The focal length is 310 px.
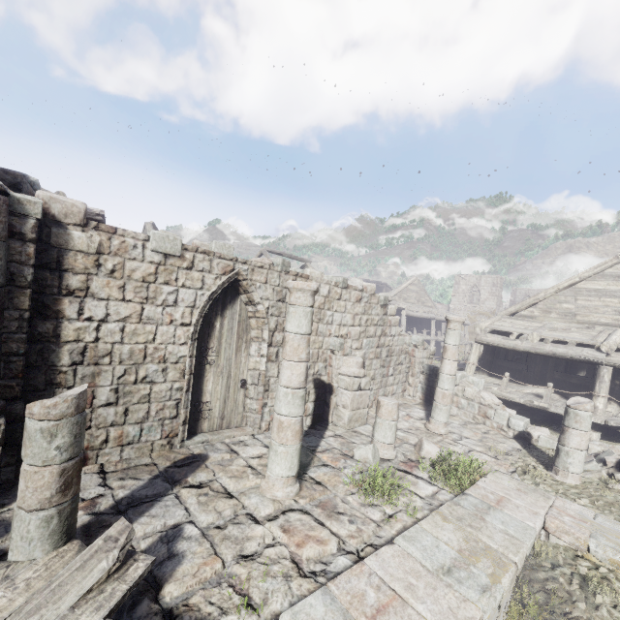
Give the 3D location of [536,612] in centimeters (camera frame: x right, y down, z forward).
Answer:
(319, 427, 437)

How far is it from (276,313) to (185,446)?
3866 millimetres

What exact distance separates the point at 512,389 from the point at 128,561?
1478 cm

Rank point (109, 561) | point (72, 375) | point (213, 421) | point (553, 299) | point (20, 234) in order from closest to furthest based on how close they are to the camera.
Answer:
point (109, 561) < point (20, 234) < point (72, 375) < point (213, 421) < point (553, 299)

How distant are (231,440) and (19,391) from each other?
4.31 metres

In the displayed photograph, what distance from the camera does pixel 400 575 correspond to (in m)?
3.89

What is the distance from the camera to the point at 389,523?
17.6 feet

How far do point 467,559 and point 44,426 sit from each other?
566 centimetres

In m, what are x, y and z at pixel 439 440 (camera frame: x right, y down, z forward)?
(4.14, 4.17, 9.91)

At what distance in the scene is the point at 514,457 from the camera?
935 cm

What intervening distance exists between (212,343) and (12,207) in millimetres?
4335

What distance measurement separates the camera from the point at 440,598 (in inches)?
145

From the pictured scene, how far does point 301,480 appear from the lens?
6297 millimetres

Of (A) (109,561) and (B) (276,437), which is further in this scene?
(B) (276,437)

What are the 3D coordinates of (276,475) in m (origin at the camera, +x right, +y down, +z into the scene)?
(-0.61, 3.01, 5.64)

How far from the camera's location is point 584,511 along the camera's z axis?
247 inches

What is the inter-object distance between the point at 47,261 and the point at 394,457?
8.58 meters

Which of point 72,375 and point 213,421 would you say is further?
point 213,421

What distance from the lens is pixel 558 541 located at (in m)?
5.74

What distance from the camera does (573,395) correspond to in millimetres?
13297

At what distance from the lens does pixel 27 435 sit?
338cm

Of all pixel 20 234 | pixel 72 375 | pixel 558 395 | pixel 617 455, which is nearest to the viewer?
pixel 20 234

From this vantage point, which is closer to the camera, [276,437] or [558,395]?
[276,437]
